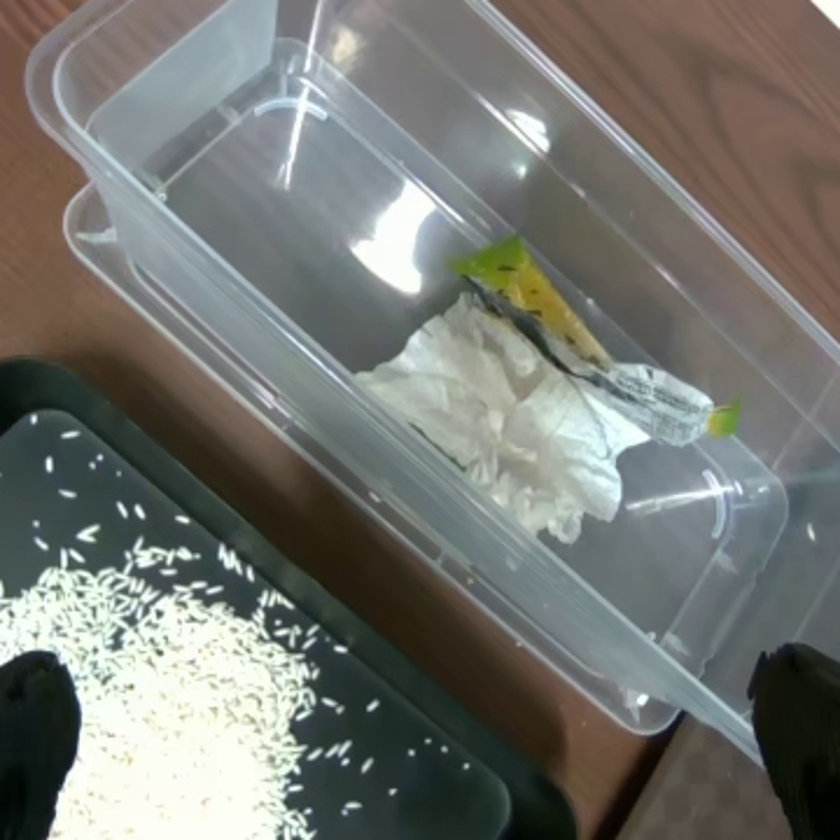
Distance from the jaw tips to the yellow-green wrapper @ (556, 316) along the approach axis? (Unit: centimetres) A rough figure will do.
23 cm

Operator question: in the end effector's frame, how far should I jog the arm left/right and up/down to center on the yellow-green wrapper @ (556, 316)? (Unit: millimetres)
62 mm to the right / 28 mm down

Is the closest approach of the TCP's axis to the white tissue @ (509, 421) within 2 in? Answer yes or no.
no

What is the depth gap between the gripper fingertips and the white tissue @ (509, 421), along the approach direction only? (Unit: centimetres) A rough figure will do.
20 cm

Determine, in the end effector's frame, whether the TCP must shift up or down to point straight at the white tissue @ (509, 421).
down

